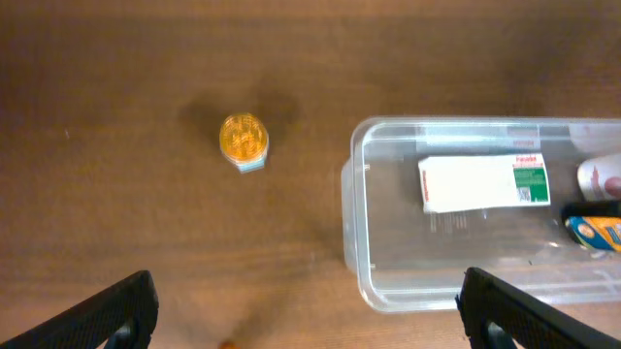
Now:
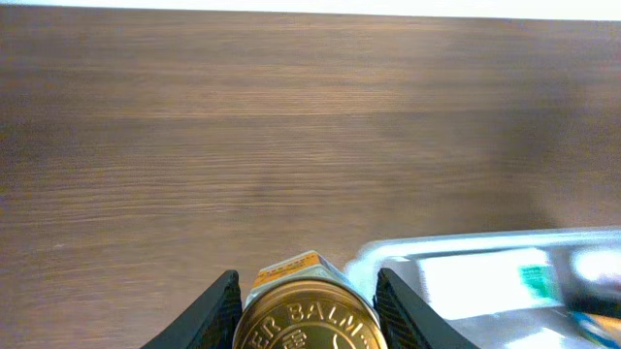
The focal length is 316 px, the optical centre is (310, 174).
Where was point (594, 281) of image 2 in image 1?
[593, 189]
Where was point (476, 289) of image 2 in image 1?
[473, 188]
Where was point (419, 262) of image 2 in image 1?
[420, 163]
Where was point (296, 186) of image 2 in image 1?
[297, 88]
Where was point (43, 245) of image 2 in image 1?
[51, 135]
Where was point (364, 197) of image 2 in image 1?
[366, 101]
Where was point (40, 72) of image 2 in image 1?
out of view
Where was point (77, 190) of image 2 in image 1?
[79, 84]
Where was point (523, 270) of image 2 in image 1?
[522, 173]
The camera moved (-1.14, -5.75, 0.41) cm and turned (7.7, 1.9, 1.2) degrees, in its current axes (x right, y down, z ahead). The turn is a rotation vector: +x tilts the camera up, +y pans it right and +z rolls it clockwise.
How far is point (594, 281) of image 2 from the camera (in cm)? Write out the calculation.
In image 1: (593, 189)
Lens distortion: small
Without the rotation = (593, 189) rotated by (-7.7, -1.9, -1.2) degrees = (579, 225)
Parallax in y = 225 - 281 = -56 px
Pixels from centre = 225 - 174 = 51 px
Depth = (focal length × move down - pixels from centre × move ahead) / parallax = (316 × (-5.75) - 51 × 0.41) / (-56) = (-1817 - 20.91) / (-56) = -1837.91 / (-56) = 32.8 cm
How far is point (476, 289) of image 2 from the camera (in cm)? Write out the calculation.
In image 1: (473, 188)
Lens distortion: small
Without the rotation = (473, 188) rotated by (-7.7, -1.9, -1.2) degrees = (463, 227)
Parallax in y = 227 - 289 = -62 px
Pixels from centre = 227 - 174 = 53 px
Depth = (focal length × move down - pixels from centre × move ahead) / parallax = (316 × (-5.75) - 53 × 0.41) / (-62) = (-1817 - 21.73) / (-62) = -1838.73 / (-62) = 29.7 cm
